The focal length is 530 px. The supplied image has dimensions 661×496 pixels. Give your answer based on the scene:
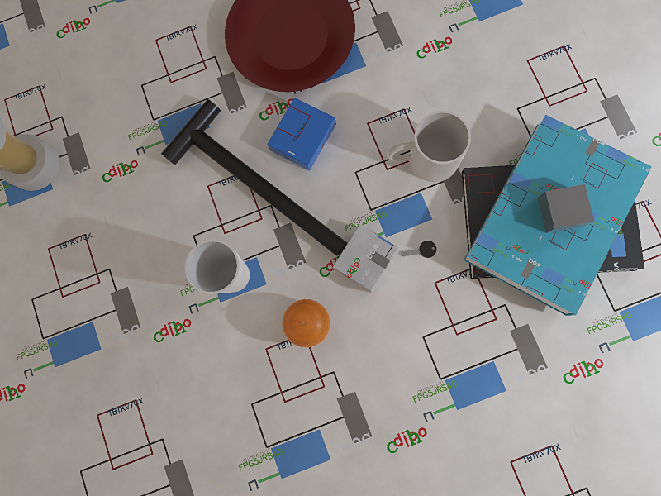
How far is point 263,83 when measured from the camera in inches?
31.96

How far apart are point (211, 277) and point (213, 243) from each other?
0.08m

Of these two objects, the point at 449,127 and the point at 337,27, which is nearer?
the point at 449,127

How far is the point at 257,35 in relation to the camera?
33.06 inches

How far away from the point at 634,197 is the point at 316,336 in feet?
1.53

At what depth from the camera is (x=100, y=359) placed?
0.78 m

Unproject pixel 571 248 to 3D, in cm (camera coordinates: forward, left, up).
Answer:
(70.5, -32.2, -0.1)

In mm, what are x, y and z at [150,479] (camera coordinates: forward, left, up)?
(747, 255, -328)

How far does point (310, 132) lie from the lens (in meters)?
0.78

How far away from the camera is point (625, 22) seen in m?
0.81

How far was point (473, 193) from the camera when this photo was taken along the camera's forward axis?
0.76 m

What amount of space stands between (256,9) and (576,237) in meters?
0.59

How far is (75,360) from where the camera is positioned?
781 mm

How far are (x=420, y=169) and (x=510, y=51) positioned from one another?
247mm

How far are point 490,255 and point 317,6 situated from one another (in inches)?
18.80

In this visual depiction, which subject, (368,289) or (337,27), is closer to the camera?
(368,289)

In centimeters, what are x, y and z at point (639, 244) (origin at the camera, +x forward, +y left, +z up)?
(73.4, -43.0, 0.5)

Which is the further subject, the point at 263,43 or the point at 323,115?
the point at 263,43

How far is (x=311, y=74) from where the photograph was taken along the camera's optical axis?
815 millimetres

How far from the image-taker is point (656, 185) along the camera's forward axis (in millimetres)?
766

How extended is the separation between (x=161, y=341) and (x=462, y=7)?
27.14 inches
